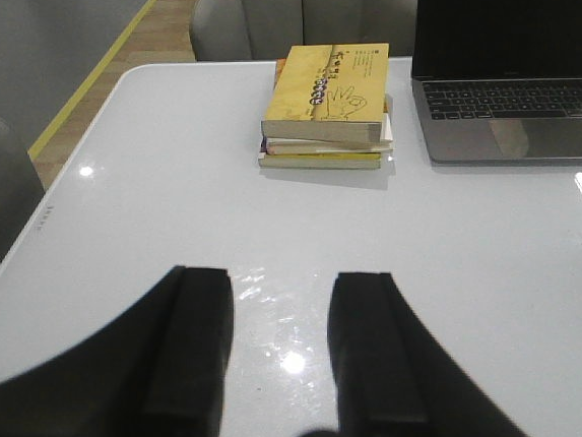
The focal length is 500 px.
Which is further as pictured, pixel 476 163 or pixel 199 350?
pixel 476 163

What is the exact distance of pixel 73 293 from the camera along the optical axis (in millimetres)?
498

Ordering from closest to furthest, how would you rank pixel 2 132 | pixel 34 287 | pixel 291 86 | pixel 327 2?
pixel 34 287 → pixel 291 86 → pixel 2 132 → pixel 327 2

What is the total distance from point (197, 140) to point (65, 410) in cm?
63.8

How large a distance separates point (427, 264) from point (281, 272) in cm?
14.5

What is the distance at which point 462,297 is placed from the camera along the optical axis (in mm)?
474

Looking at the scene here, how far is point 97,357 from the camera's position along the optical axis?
77 mm

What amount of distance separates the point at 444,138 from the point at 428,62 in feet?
0.543

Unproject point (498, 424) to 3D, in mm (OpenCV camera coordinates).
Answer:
(29, 28, 72)

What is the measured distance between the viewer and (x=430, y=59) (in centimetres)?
73.9

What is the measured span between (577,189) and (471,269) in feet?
0.611

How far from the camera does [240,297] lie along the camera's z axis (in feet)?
1.589

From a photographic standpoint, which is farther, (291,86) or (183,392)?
(291,86)

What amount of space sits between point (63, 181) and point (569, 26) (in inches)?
28.44

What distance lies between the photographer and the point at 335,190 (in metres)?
0.592

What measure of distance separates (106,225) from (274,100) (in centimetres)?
25.4

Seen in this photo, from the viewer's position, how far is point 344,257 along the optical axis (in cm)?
51.5

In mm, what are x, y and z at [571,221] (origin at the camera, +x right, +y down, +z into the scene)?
(297, 2, 538)

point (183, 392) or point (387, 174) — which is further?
point (387, 174)

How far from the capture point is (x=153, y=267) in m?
0.517

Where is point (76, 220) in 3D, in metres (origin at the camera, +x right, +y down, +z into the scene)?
(-0.247, 0.002, 0.574)

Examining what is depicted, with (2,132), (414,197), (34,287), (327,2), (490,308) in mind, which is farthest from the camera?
(327,2)

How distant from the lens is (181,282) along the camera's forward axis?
0.109 meters
